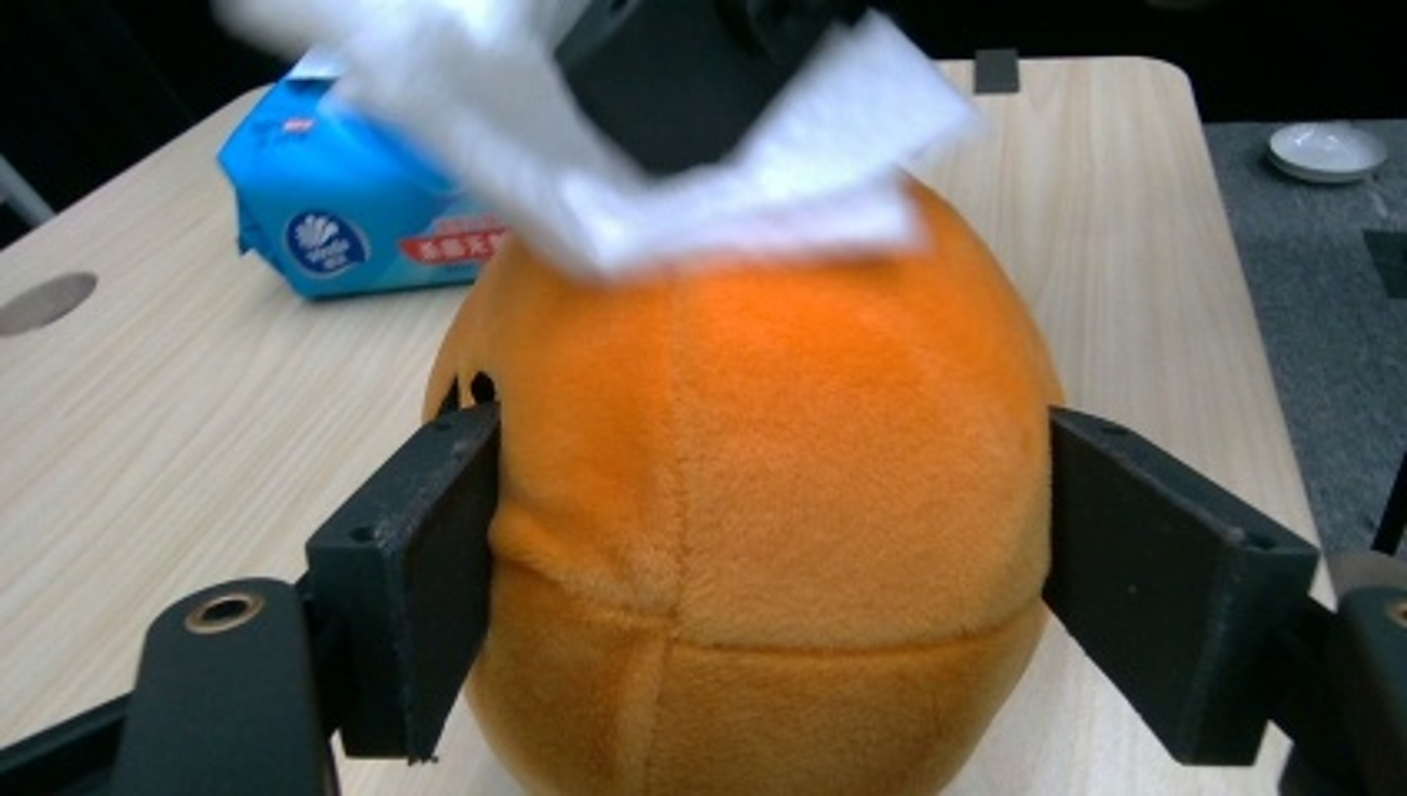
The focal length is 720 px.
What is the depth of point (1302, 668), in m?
0.063
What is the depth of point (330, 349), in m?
0.290
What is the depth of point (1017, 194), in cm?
29.1
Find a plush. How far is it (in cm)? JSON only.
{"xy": [768, 538], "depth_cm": 6.9}
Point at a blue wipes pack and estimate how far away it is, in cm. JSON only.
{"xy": [360, 220], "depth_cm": 27.6}
